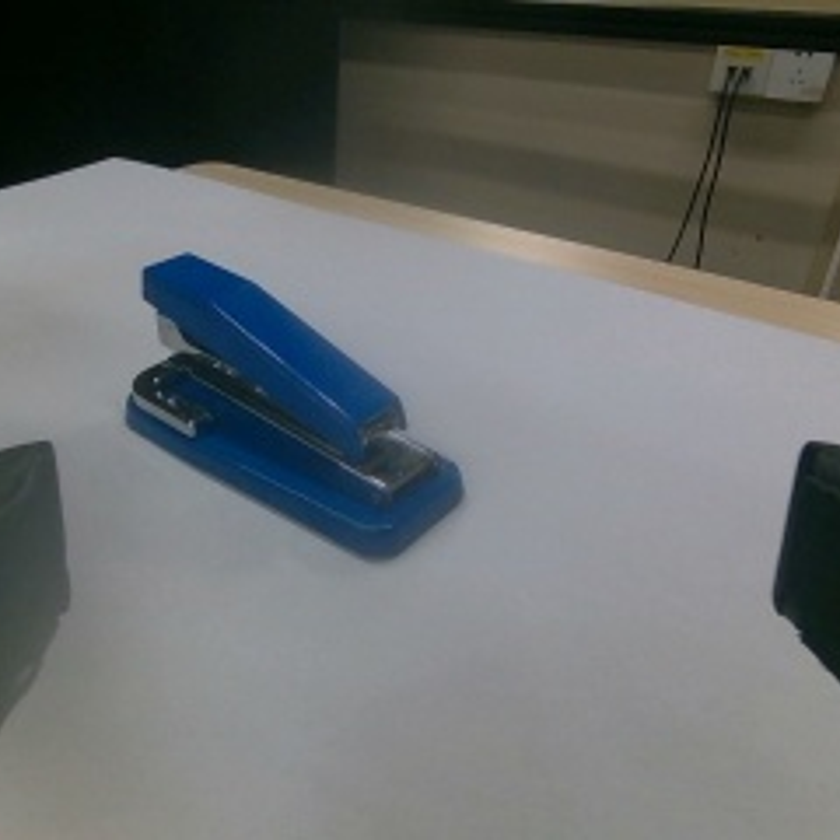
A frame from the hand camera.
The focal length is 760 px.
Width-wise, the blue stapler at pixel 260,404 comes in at 5.8 cm.
